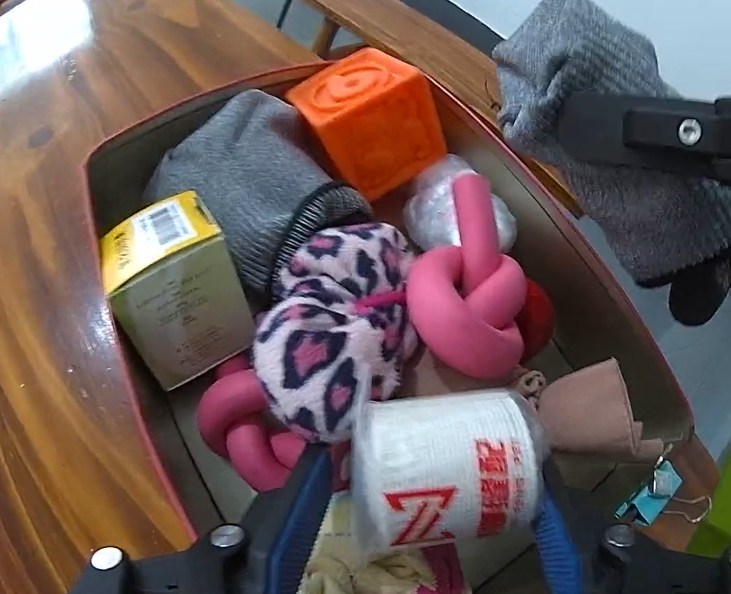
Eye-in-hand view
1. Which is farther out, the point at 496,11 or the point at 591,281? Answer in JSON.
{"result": "point at 496,11"}
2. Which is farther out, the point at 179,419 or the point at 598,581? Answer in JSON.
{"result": "point at 179,419"}
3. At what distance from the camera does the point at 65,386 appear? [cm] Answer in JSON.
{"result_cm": 16.6}
